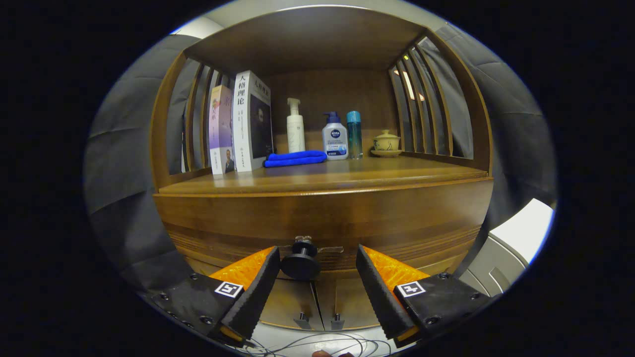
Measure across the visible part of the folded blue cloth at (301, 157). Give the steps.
Real size ≈ 13.4 cm
Edge pixels: (265, 161), (326, 155)
Size in pixels = √((326 − 265)² + (161 − 155)²) = 61 px
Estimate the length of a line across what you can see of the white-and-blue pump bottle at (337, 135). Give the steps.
Real size ≈ 5.9 cm
Edge pixels: (322, 136), (347, 135)
Size in pixels = √((347 − 322)² + (136 − 135)²) = 25 px
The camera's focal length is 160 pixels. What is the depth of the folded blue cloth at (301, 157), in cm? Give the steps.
Depth = focal length × real size ÷ size in pixels = 160 × 13.4 ÷ 61 = 35.1 cm
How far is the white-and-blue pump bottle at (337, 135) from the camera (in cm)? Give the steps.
Depth = focal length × real size ÷ size in pixels = 160 × 5.9 ÷ 25 = 37.8 cm
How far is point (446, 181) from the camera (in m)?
0.145
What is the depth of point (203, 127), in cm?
28.3
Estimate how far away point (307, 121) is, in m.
0.468
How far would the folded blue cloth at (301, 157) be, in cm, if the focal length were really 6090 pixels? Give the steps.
Depth = focal length × real size ÷ size in pixels = 6090 × 13.4 ÷ 61 = 1337.8 cm
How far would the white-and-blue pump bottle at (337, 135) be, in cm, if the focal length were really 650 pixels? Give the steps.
Depth = focal length × real size ÷ size in pixels = 650 × 5.9 ÷ 25 = 153.4 cm
